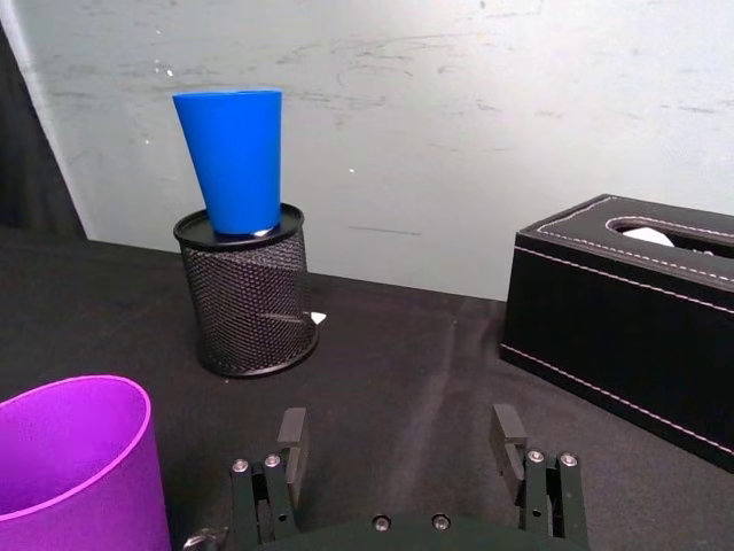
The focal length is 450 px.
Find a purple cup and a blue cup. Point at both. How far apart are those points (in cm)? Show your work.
Purple cup: pixel (69, 458), depth ≈ 18.1 cm
Blue cup: pixel (237, 160), depth ≈ 25.9 cm
Gap in the image plane ≈ 14.8 cm
Depth gap = 25.9 − 18.1 = 7.8 cm
Total distance = √(gap in the image plane² + depth gap²) = √(14.8² + 7.8²) = 16.7 cm
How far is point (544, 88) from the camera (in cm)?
54.6
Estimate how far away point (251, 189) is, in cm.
27.0
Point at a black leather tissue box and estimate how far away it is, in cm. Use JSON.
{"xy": [626, 309], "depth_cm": 23.9}
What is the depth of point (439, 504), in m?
0.21
